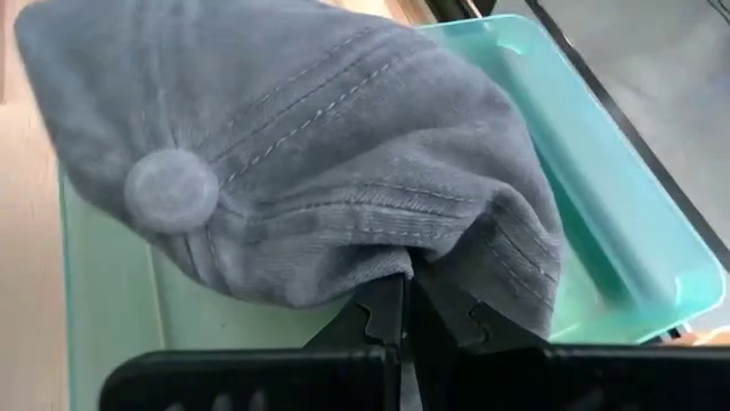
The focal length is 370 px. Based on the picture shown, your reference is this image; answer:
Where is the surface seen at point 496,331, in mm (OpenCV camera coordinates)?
(21, 21, 62)

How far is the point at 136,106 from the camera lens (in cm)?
9.9

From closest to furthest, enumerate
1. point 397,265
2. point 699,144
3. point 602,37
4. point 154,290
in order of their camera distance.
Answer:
point 397,265
point 154,290
point 699,144
point 602,37

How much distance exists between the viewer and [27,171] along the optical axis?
0.199 meters

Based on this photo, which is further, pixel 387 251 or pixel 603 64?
pixel 603 64

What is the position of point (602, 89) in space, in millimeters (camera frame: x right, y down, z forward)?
(1053, -529, 1672)

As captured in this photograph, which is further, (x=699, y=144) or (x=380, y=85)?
(x=699, y=144)

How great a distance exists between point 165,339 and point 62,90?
121mm

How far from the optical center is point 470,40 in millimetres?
235

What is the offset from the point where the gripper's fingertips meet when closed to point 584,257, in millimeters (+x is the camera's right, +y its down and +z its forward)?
(120, 13, 116)

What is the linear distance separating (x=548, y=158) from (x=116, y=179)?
22.9 cm

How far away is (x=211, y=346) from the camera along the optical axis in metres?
0.176

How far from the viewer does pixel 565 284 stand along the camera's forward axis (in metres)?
0.216

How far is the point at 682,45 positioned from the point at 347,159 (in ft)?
8.494

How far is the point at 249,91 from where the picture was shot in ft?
0.331

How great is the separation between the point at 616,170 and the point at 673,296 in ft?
0.227

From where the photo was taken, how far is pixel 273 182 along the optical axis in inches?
3.87

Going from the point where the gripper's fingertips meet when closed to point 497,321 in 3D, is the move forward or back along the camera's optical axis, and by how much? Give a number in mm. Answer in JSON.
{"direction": "back", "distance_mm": 43}

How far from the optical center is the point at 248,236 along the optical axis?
0.095 meters

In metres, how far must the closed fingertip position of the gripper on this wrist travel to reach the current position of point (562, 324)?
0.142

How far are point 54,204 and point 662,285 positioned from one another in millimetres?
314

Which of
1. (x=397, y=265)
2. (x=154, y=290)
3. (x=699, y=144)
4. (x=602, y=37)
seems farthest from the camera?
(x=602, y=37)

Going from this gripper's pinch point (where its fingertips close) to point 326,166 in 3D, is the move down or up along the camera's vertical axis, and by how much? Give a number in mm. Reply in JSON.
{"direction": "up", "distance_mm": 29}

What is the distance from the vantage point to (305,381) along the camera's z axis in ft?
0.117

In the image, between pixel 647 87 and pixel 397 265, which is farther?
pixel 647 87

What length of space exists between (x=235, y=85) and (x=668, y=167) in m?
1.908

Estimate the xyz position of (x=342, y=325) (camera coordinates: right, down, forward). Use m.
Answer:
(-0.005, 0.021, 0.065)
